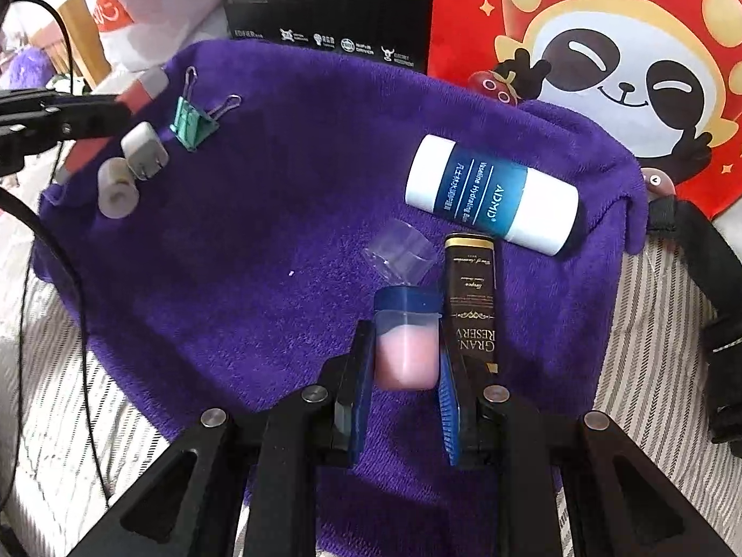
With x increasing rightward, is the step dx from the bottle at column 507, row 199 to the image centre positive? -> no
If arms enter from the left and right edges of the photo and the nearer arm always does the grasp, should the right arm take the towel at column 235, row 277? -> no
To centre the towel at column 235, row 277 by trimming the frame, which side should I trim, right or left? -> right
